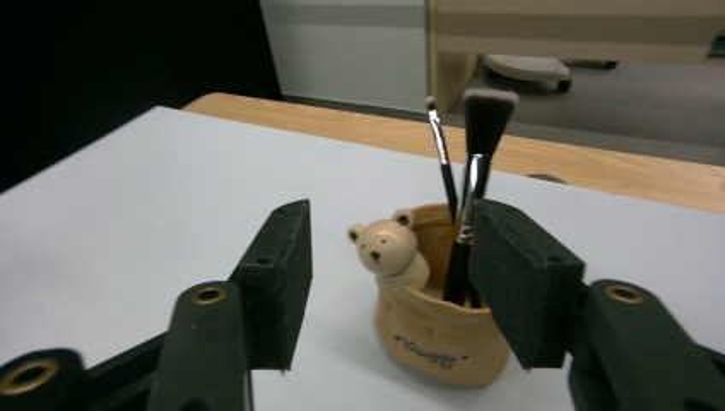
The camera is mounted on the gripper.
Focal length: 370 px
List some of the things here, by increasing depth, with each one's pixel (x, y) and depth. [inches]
- brown bear pen holder: [448, 343]; 6.8 in
- thin black paintbrush: [488, 113]; 6.9 in
- thin black paintbrush: [436, 129]; 8.1 in

